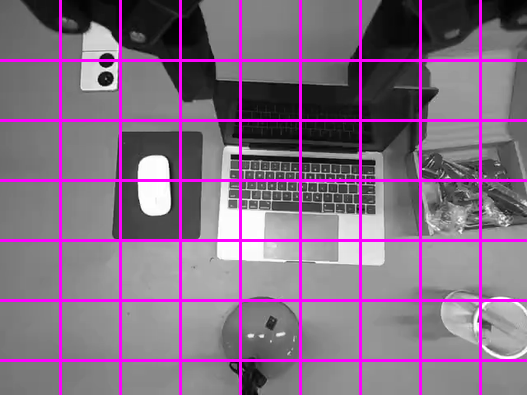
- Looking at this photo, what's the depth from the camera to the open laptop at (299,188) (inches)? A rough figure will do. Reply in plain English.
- The depth is 23in.
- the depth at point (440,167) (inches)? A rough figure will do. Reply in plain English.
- Approximately 23in.
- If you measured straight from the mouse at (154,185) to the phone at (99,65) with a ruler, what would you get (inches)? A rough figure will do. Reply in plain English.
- I get 11in.
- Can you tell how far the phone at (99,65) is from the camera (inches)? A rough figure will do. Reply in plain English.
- The depth is 25in.
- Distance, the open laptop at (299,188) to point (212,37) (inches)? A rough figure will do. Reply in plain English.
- Looks like 14in.
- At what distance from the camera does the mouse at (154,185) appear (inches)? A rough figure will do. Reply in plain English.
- The camera is 23in from the mouse at (154,185).
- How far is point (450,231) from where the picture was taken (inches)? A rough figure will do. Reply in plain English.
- 21in or so.
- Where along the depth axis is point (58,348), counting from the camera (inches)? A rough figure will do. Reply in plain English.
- Around 22in.
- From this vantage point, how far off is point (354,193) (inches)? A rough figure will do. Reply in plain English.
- Looks like 23in.
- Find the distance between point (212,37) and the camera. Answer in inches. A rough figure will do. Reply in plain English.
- 25in or so.
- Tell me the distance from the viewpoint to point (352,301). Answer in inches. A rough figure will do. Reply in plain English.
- I'd say 23in.
